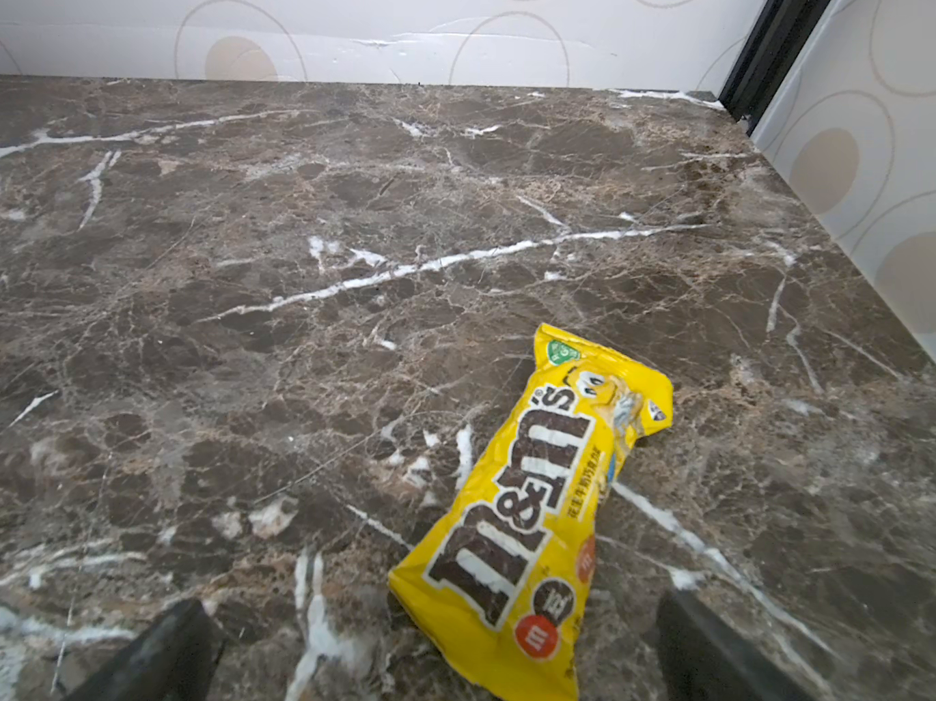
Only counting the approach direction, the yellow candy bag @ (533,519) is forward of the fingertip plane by 2 in.
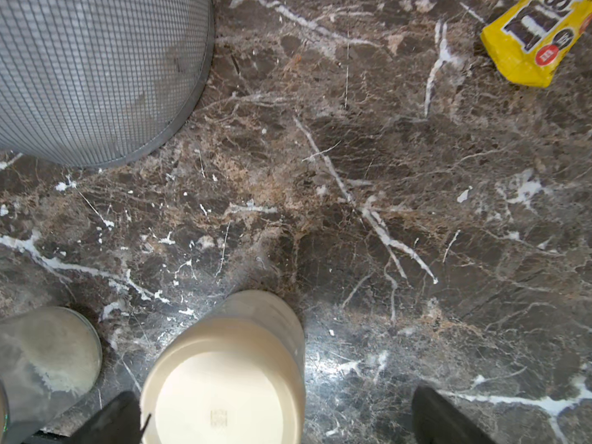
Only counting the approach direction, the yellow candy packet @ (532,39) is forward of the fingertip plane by 7 in.
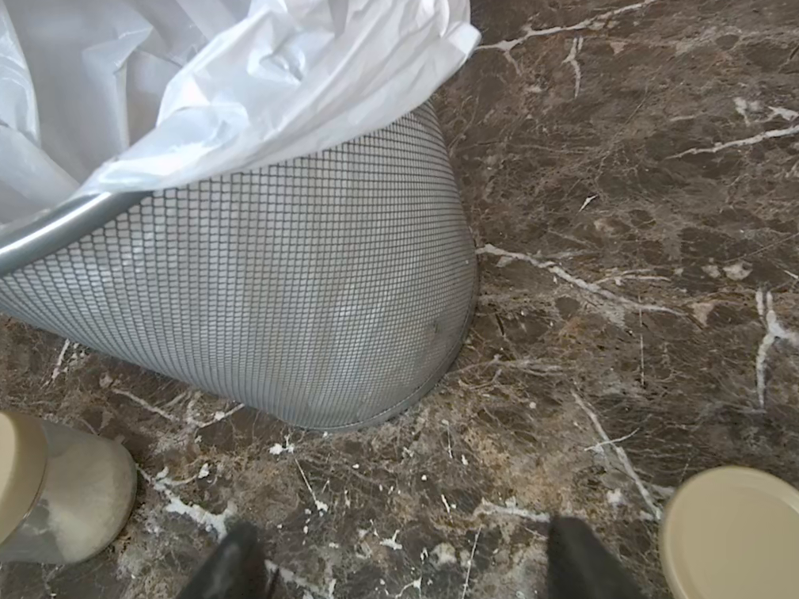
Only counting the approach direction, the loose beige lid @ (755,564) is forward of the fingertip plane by 4 in.
